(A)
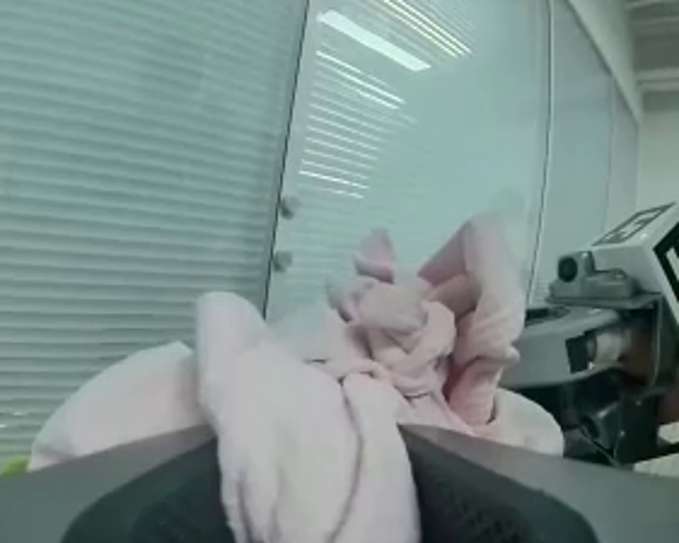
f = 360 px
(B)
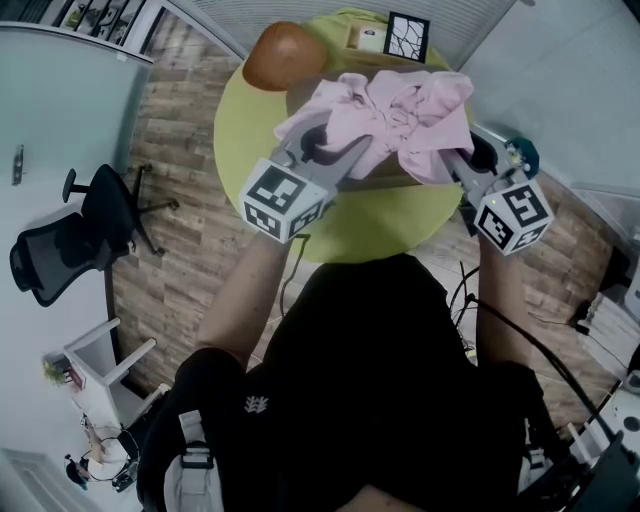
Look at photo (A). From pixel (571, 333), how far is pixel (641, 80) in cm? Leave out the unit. 359.4
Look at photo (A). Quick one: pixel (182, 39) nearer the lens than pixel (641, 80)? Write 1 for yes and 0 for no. 1
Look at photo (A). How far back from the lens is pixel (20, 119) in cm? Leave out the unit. 38.1
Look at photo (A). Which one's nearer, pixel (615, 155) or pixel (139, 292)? pixel (139, 292)
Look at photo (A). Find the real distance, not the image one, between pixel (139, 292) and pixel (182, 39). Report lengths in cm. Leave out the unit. 42.3
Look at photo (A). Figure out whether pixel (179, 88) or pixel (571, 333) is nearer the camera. pixel (571, 333)
